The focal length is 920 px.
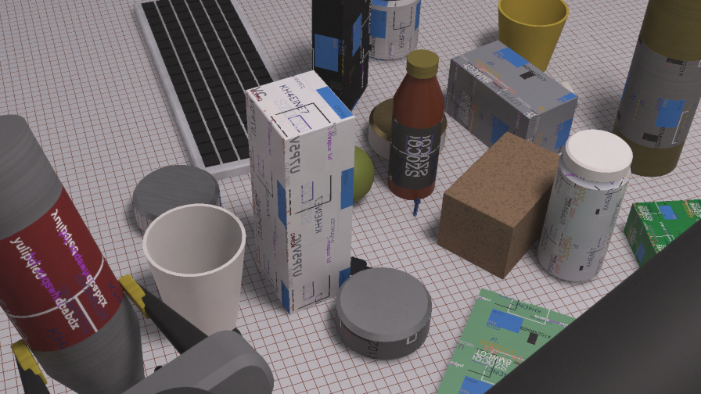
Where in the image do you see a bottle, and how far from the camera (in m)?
(416,128), 0.886 m

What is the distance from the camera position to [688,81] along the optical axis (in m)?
0.901

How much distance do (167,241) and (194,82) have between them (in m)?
0.319

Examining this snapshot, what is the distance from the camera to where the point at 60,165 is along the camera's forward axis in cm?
97.7

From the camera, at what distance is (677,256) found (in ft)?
1.058

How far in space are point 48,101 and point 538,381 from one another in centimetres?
87.4

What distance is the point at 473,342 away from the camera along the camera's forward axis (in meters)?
0.798

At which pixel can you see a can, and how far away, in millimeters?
[382, 313], 793 millimeters

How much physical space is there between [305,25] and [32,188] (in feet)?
2.525

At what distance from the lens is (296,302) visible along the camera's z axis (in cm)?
82.6

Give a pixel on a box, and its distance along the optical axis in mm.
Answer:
[508, 98], 959 mm

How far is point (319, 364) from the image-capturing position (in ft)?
2.607

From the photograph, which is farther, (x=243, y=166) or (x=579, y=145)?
(x=243, y=166)

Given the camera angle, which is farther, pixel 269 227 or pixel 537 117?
pixel 537 117

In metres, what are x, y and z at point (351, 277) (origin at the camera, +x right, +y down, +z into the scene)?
(0.001, 0.072, 0.824)

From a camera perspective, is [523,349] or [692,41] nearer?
[523,349]

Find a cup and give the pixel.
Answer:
[198,252]

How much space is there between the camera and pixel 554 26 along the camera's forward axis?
3.474 ft

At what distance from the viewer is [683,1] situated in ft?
2.809

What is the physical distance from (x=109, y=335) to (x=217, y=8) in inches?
29.45

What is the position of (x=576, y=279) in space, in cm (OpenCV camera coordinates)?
(21.3, 7.8, 86.3)
